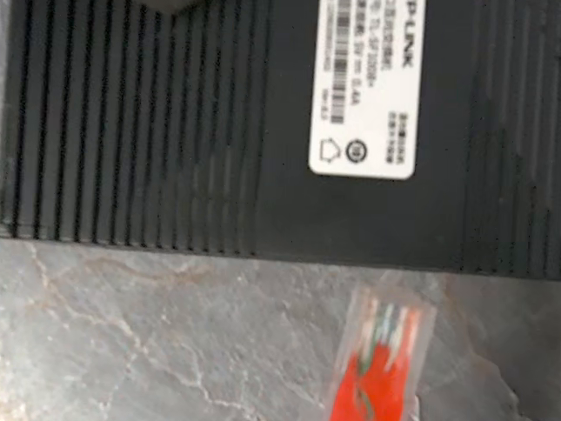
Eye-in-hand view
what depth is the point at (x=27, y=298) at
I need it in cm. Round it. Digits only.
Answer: 14
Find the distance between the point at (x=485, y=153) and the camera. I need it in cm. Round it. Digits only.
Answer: 11
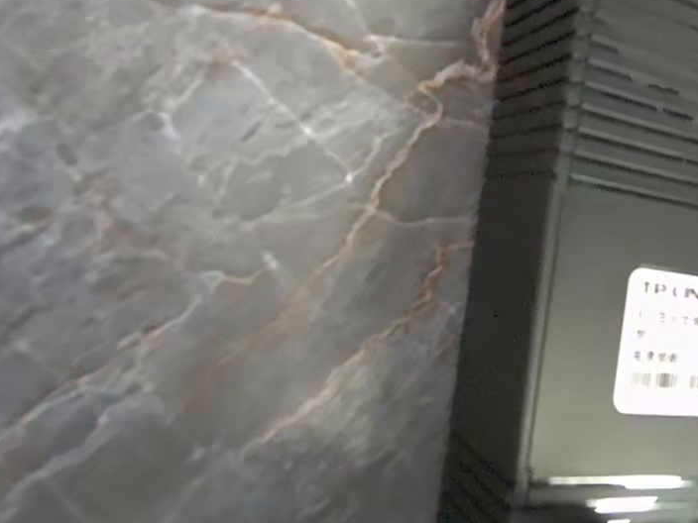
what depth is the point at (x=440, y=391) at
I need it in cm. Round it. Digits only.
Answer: 11
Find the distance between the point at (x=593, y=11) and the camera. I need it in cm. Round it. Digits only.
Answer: 9
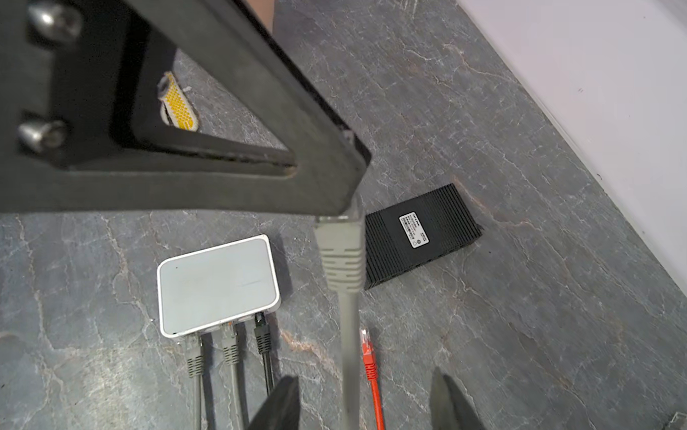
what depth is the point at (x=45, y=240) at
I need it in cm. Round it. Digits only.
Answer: 36
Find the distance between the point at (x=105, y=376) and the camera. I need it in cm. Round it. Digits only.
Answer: 32
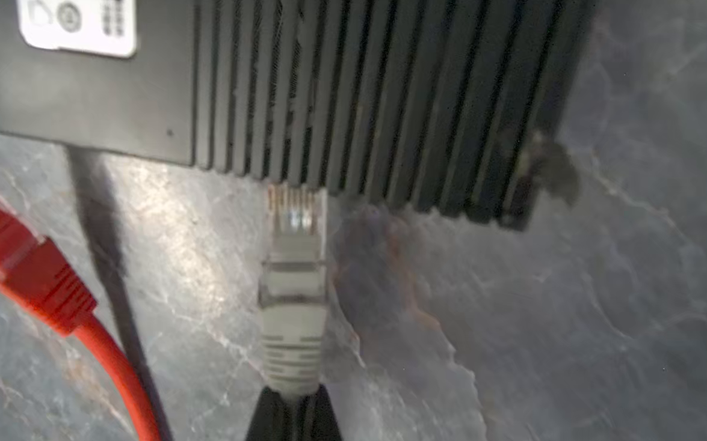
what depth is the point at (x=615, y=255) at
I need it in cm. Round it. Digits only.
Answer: 9
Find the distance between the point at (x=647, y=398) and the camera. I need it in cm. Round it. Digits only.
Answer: 11
